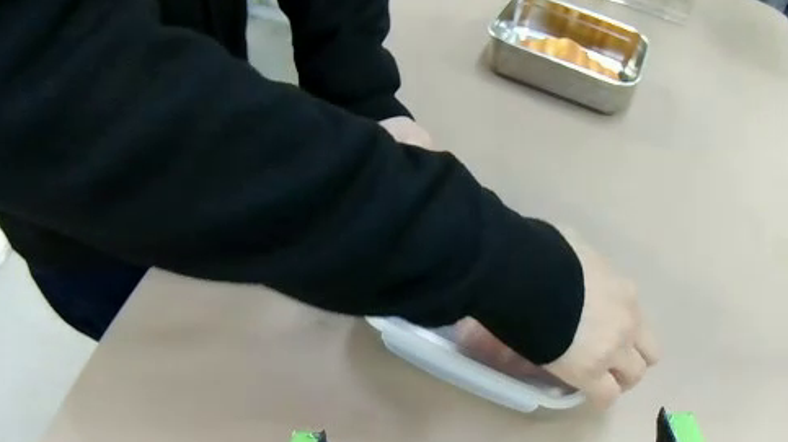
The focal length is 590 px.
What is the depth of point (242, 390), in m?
0.43
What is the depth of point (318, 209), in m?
0.28
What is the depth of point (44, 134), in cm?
21.0
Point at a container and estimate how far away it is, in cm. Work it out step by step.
Pixel: (570, 51)
Edge pixels: (493, 23), (640, 78)
Span in the image = sqrt((640 - 493)**2 + (78 - 23)**2) = 157 px
True span ~ 19.3 cm
Depth = focal length * true span / span in the image = 590 * 19.3 / 157 = 72.5 cm
